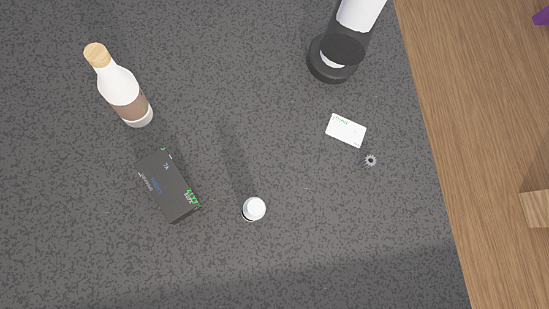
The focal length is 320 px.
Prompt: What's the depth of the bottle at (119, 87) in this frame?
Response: 0.504 meters

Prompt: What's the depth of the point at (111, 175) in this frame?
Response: 0.623 meters

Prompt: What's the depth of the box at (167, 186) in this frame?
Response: 0.565 meters

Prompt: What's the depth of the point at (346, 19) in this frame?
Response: 0.583 meters

